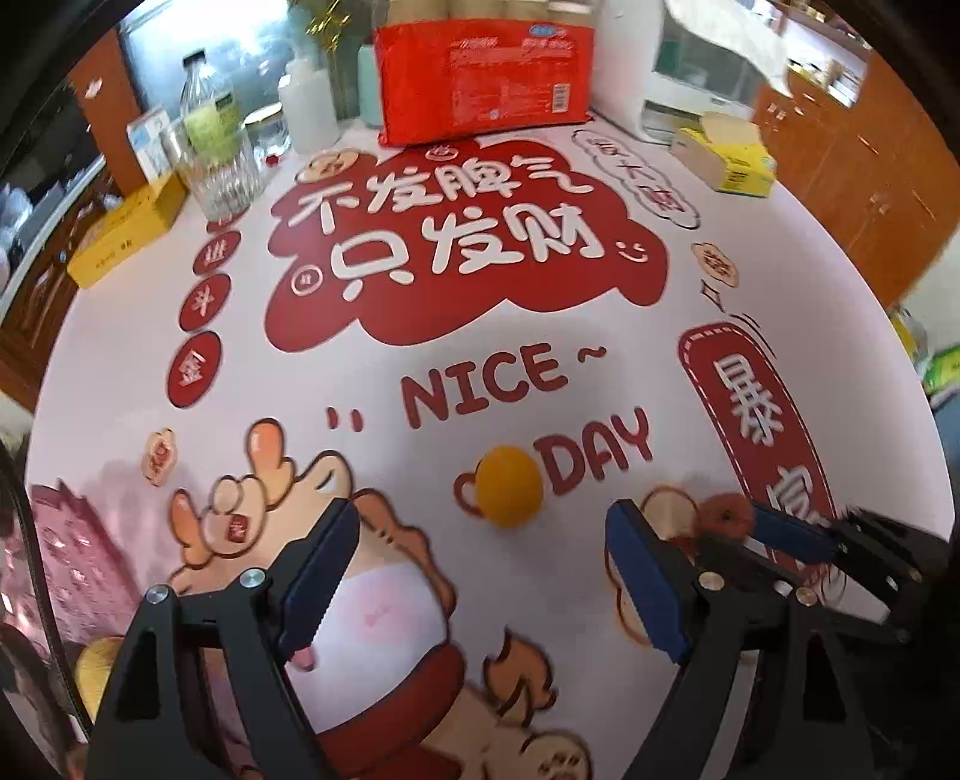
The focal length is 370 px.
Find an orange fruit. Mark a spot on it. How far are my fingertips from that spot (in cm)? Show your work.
Where the fingertips would meet: pixel (477, 503), depth ~ 13.1 cm
Orange fruit: pixel (510, 486), depth ~ 15.7 cm
Forward = object depth - fingertip depth = 15.7 - 13.1 = 2.6 cm
Right of the fingertips ~ 1.5 cm
Down from the fingertips ~ 0.0 cm
Straight-line distance = sqrt(forward**2 + right**2 + down**2) = sqrt(2.6**2 + 1.5**2 + 0.0**2) = 3.0 cm
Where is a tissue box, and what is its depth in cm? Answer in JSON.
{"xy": [729, 153], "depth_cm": 29.9}
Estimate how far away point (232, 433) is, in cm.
18.7
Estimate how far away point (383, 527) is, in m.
0.17
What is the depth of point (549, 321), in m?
0.23
